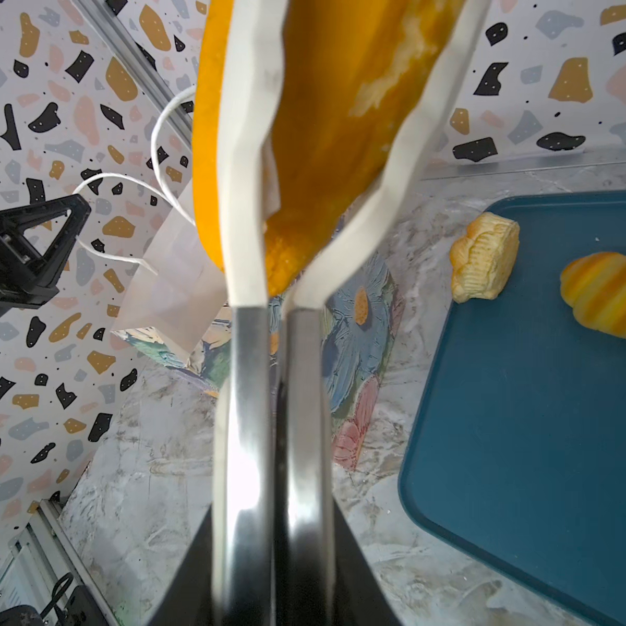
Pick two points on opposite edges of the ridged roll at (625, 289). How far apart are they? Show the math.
Physical size ≈ 6.8 cm
Opposite edges: (625, 255), (625, 338)
Apparent size = 338 - 255 = 83 px
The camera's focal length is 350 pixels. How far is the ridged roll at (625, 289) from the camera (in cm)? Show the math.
Depth = focal length × physical size / apparent size = 350 × 6.8 / 83 = 28.7 cm
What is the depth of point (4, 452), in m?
0.608
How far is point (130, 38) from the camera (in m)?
0.639
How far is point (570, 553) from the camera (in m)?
0.272
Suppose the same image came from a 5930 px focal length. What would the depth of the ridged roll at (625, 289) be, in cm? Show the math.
Depth = focal length × physical size / apparent size = 5930 × 6.8 / 83 = 485.8 cm
